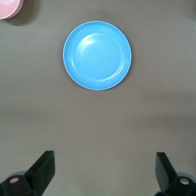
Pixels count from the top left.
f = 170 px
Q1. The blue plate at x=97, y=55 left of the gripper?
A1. yes

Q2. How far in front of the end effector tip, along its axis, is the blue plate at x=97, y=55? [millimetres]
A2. 375

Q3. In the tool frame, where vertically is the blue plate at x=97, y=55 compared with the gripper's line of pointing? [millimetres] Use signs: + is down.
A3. -132

